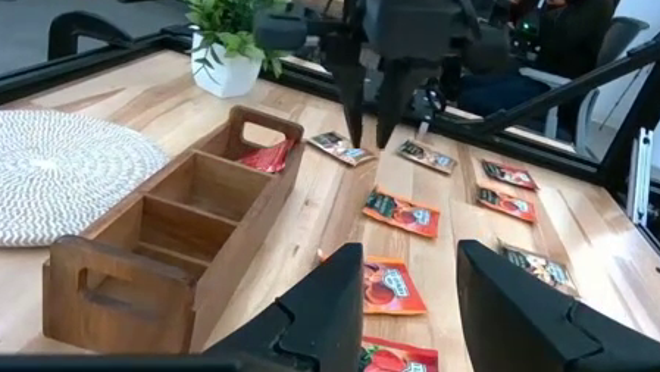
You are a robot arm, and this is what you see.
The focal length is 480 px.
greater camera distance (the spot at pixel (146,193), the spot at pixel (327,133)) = the spot at pixel (327,133)
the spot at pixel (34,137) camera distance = 42.1 centimetres
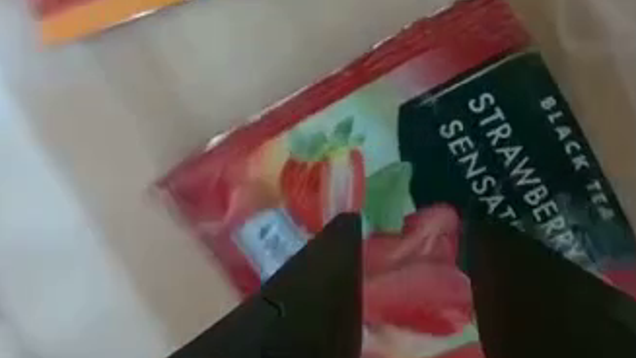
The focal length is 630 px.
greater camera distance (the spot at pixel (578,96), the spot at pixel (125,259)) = the spot at pixel (125,259)
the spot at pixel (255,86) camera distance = 11.4 centimetres
